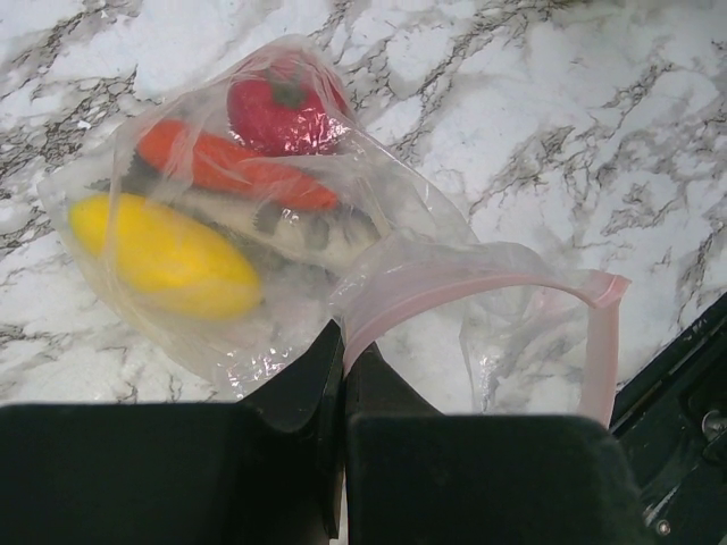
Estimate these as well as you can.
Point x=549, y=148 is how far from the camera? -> Around 389 mm
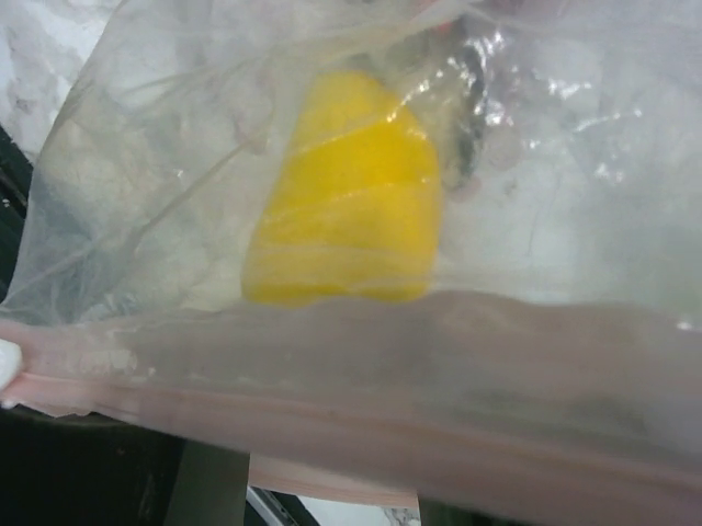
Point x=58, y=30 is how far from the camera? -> Around 256 mm
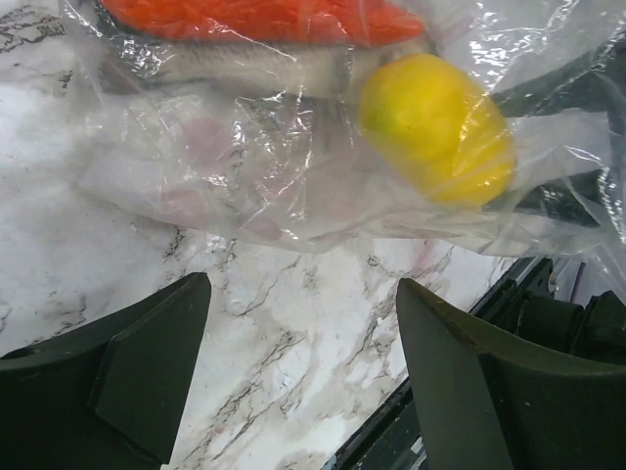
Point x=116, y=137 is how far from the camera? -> Around 172 mm
